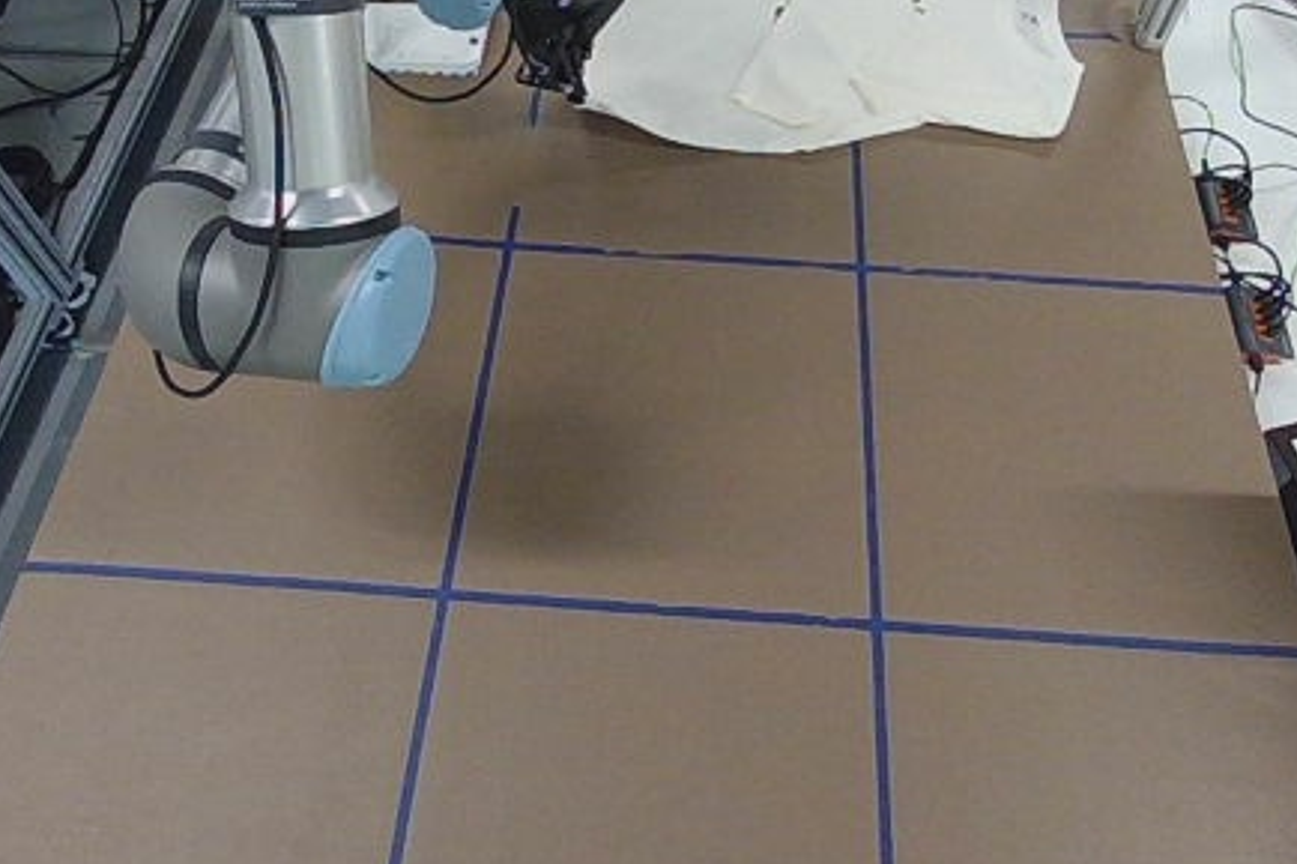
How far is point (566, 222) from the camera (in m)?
1.273
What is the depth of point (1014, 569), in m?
1.039
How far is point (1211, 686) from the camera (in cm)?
97.5
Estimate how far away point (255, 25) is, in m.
0.694
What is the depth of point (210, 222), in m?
0.786
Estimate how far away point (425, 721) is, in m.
0.957
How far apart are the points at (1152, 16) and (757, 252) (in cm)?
61.4
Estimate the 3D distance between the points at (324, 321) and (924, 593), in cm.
61.2
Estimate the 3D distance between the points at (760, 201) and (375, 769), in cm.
71.7
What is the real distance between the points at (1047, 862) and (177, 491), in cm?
85.1
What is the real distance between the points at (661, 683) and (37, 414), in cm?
161.4
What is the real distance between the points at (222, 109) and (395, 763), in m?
0.565
